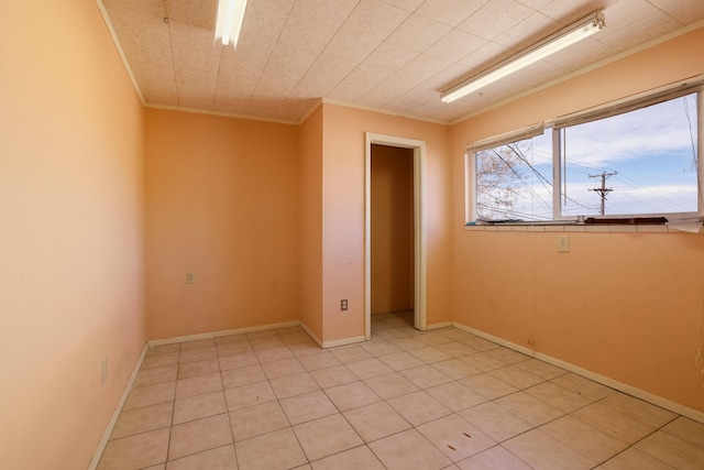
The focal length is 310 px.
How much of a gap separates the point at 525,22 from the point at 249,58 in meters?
1.96

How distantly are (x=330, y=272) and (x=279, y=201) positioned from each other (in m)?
1.21

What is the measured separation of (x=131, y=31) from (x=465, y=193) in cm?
337

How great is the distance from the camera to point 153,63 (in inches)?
97.6

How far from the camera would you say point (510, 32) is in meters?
2.12

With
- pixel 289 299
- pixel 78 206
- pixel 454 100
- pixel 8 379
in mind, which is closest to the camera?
pixel 8 379

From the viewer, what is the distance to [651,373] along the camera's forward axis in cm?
220

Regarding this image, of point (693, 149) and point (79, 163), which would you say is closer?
point (79, 163)

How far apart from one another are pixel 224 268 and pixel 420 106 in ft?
9.37

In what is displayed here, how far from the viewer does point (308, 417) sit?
206 centimetres

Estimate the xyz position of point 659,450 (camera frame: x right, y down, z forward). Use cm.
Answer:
(172, 120, 175)

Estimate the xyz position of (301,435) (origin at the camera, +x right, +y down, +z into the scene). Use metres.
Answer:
(-0.30, 1.20, 1.88)

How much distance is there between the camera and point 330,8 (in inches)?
74.1

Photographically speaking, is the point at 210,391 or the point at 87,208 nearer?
the point at 87,208

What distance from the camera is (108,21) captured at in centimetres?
194

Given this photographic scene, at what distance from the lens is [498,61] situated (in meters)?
2.47

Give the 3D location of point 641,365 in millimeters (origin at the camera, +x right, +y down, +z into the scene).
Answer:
(2088, 943, 2252)

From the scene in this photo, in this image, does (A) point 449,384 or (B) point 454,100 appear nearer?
(A) point 449,384

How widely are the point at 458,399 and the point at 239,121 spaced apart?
356 centimetres

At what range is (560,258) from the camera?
9.02 ft

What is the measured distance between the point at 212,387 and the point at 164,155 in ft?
7.90

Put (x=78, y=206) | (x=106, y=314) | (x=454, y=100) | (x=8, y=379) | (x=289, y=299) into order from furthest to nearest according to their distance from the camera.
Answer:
1. (x=289, y=299)
2. (x=454, y=100)
3. (x=106, y=314)
4. (x=78, y=206)
5. (x=8, y=379)

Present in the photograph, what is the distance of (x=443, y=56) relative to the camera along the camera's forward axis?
2.41 meters
